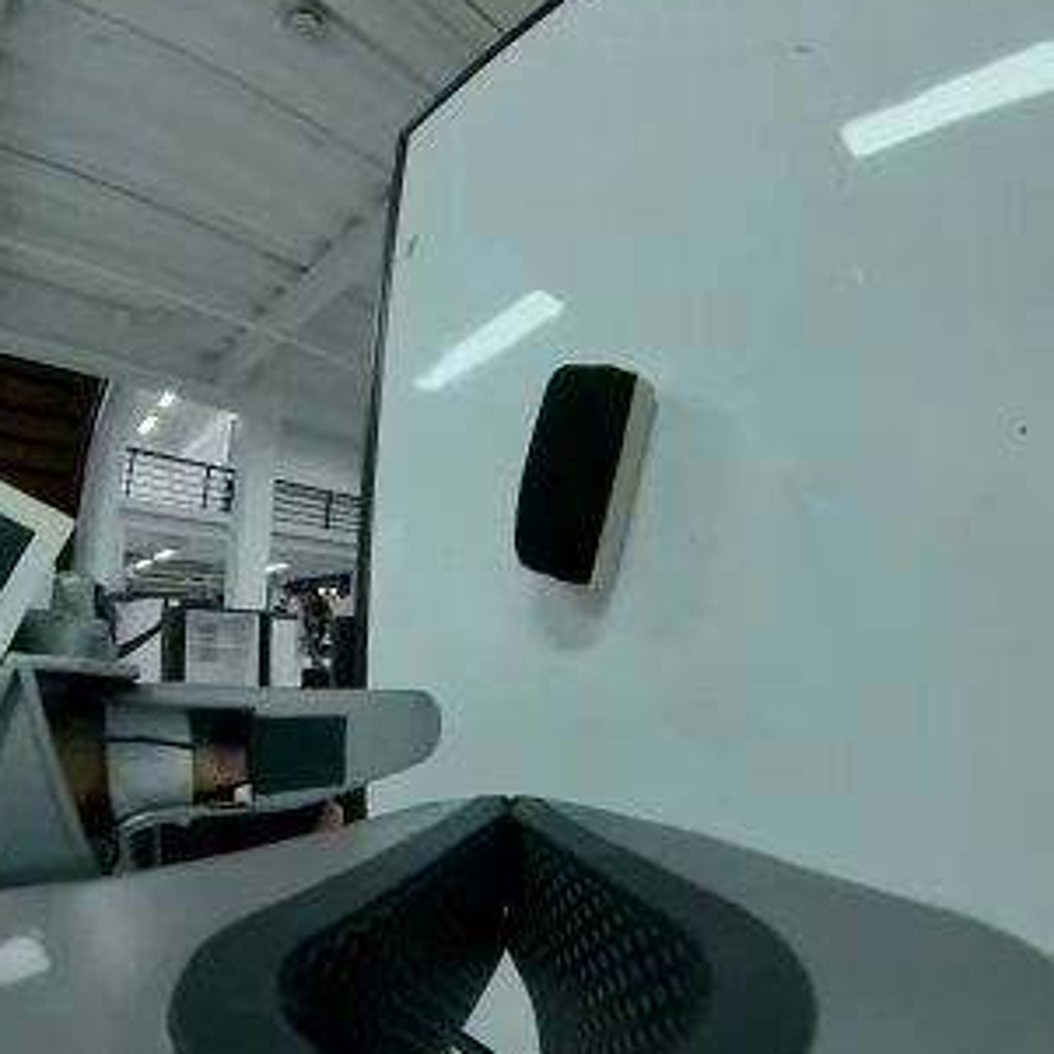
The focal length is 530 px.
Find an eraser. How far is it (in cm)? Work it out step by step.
Location: (583, 477)
Edge pixels: (553, 579), (611, 366)
Size in the image = sqrt((611 - 553)**2 + (579 - 366)**2) = 221 px
Real size ~ 10.4 cm
Depth = focal length * real size / size in the image = 530 * 10.4 / 221 = 24.9 cm
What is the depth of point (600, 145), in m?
0.263
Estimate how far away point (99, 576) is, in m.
2.040
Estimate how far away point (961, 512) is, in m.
0.153
